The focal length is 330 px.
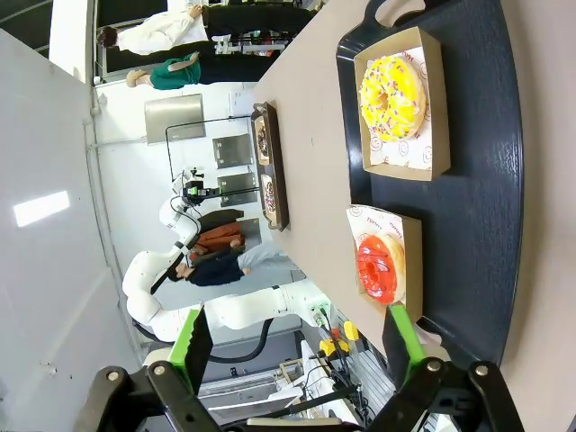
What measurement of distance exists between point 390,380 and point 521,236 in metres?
0.702

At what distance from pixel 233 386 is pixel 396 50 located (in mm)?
5017

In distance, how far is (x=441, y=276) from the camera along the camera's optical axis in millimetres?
333

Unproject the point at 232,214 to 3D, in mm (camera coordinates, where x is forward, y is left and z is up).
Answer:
(4344, 757, 123)

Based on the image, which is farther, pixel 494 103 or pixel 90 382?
pixel 90 382

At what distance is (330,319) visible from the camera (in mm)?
1110

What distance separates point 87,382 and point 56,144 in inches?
94.67

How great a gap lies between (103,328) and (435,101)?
3.975m

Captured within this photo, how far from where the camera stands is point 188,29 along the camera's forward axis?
1.876 meters

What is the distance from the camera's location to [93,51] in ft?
10.400

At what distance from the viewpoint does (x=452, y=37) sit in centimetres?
24.4

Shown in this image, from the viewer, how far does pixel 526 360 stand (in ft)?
0.724

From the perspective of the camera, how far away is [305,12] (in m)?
2.103

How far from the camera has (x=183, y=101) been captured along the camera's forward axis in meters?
3.978

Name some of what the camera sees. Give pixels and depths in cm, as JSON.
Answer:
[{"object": "red donut", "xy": [377, 266], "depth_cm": 40.5}]

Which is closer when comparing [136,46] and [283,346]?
[136,46]

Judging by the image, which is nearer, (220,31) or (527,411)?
(527,411)

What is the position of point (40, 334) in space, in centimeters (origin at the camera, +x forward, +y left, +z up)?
(195.0, 196.6, -87.5)
